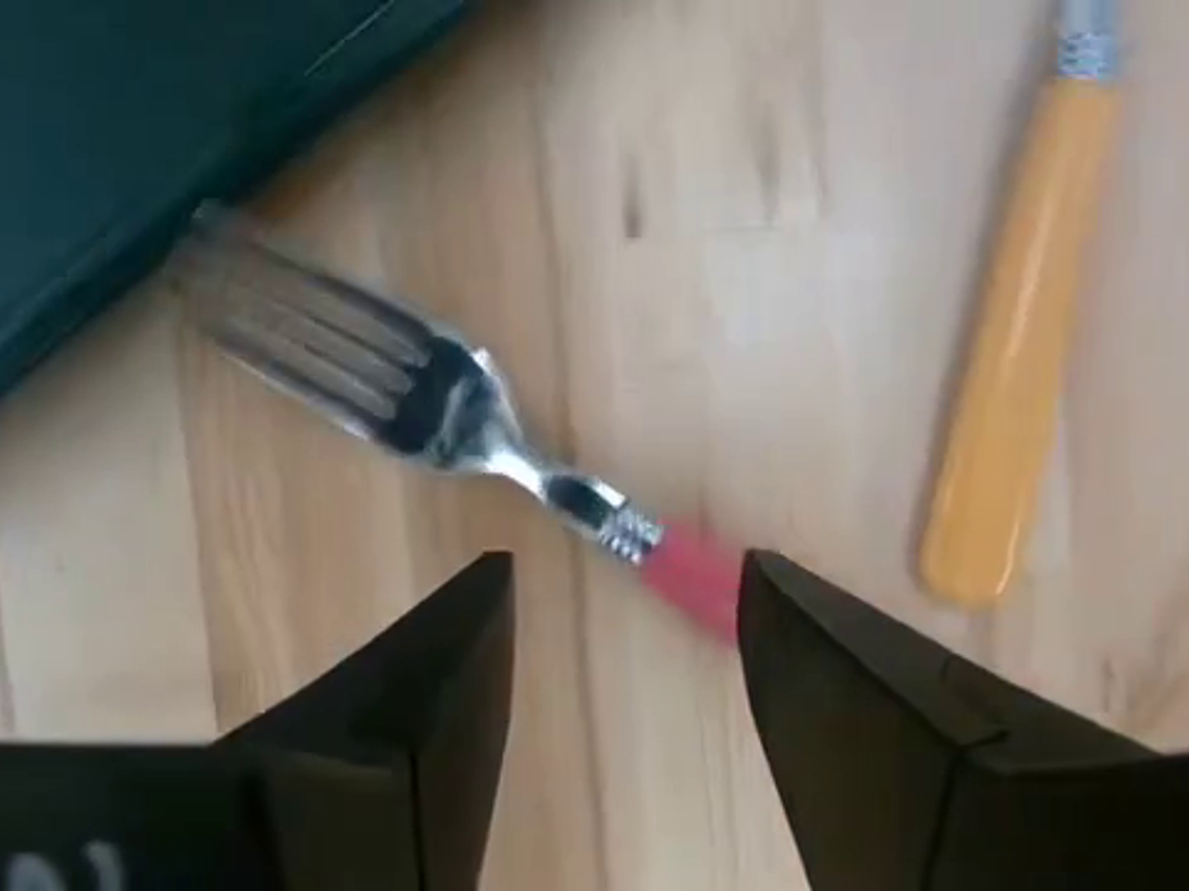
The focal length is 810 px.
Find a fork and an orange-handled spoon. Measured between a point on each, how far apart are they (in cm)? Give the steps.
Fork: pixel (444, 424), depth ≈ 14.9 cm
Orange-handled spoon: pixel (1014, 322), depth ≈ 14.6 cm
Offset in the image plane ≈ 10.6 cm
Depth offset = 14.9 - 14.6 = 0.3 cm
Distance = √(offset in the image plane² + depth offset²) = √(10.6² + 0.3²) = 10.6 cm
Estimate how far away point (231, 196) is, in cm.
14.0
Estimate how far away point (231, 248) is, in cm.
14.4
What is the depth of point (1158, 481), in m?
0.15
